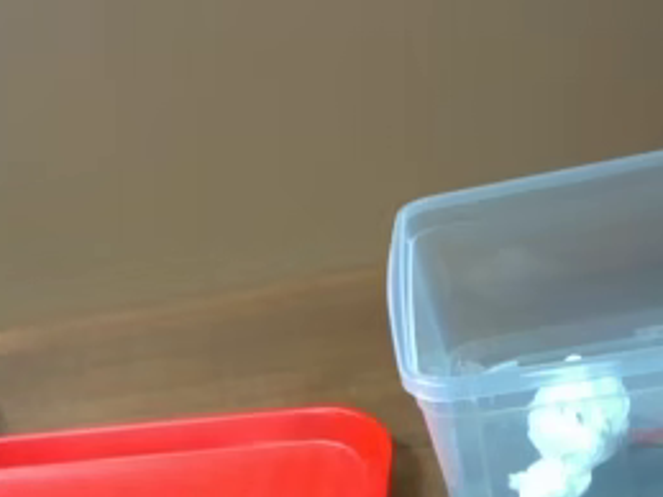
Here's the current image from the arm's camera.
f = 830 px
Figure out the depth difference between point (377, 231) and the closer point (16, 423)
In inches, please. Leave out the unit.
3.6

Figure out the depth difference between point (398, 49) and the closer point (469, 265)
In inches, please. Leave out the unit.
5.2

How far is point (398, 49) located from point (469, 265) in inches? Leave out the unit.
7.7

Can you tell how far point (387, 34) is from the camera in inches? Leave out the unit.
22.3

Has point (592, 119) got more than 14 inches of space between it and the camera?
yep

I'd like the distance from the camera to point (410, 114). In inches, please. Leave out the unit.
23.1

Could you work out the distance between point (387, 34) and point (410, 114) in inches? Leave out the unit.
2.2

